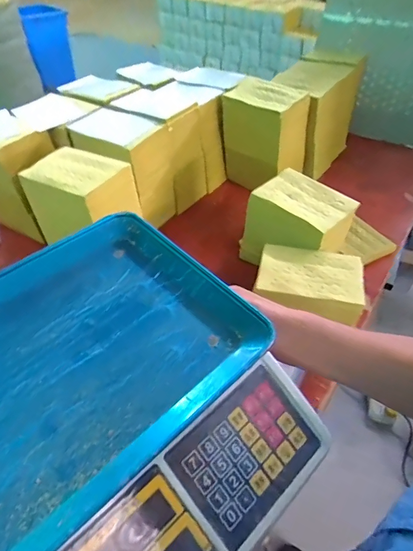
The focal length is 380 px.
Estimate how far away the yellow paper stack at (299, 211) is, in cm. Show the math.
Opposite edges: (245, 217), (354, 216)
True size ≈ 21.6 cm
Apparent size = √((354 − 245)² + (217 − 216)²) = 109 px
Depth = focal length × true size ÷ apparent size = 380 × 21.6 ÷ 109 = 75.3 cm
